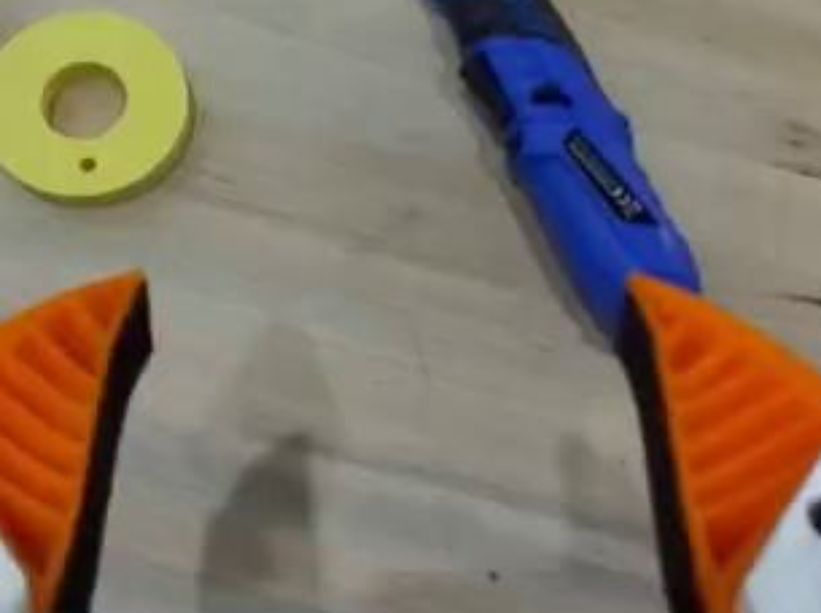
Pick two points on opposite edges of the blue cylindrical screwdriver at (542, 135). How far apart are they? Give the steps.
Actual size: about 4.7 cm
Endpoints: (504, 155), (610, 103)
Apparent size = sqrt((610 - 504)^2 + (155 - 103)^2) = 118 px
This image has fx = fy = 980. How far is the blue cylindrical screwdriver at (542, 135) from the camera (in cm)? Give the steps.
Depth = focal length * actual size / apparent size = 980 * 4.7 / 118 = 39.0 cm
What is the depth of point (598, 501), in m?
0.408
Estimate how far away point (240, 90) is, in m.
0.452
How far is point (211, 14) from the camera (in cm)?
46.2
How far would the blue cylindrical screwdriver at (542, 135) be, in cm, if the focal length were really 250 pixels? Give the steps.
Depth = focal length * actual size / apparent size = 250 * 4.7 / 118 = 10.0 cm
